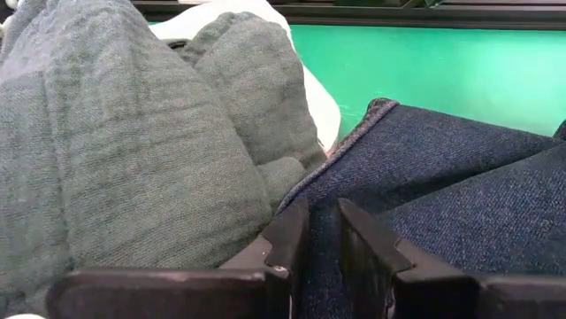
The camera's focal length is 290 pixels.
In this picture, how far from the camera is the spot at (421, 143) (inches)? It's 5.5 in away.
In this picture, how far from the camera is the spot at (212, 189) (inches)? It's 4.0 in away.
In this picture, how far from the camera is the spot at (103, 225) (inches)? It's 3.4 in away.
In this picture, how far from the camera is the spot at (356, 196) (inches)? It's 5.0 in away.
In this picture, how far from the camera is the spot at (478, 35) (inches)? It's 9.6 in away.
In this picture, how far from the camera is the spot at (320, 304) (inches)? It's 3.8 in away.
